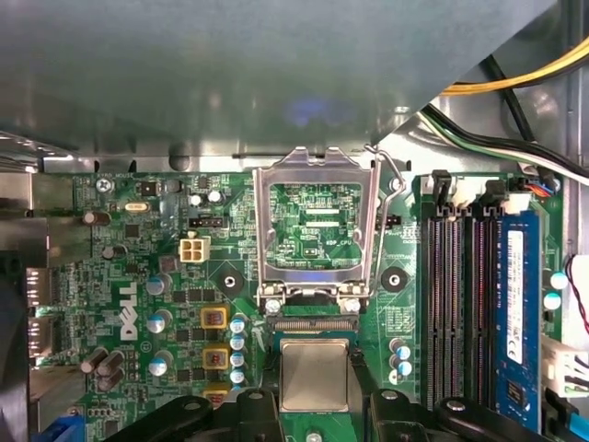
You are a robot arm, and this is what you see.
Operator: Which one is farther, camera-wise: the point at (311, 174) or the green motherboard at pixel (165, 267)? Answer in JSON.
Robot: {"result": "green motherboard at pixel (165, 267)"}
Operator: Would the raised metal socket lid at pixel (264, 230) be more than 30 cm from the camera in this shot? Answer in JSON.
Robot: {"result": false}
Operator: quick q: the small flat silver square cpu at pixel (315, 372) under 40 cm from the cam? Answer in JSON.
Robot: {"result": true}
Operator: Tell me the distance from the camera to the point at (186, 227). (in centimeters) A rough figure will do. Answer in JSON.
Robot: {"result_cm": 17}
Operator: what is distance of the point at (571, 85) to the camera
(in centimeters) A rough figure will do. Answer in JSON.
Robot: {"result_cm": 18}
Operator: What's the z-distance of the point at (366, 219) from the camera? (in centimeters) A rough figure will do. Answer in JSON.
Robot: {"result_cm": 15}
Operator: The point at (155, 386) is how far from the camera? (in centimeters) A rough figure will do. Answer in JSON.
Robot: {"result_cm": 17}
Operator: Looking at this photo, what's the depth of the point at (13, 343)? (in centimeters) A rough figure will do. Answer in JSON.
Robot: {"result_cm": 11}
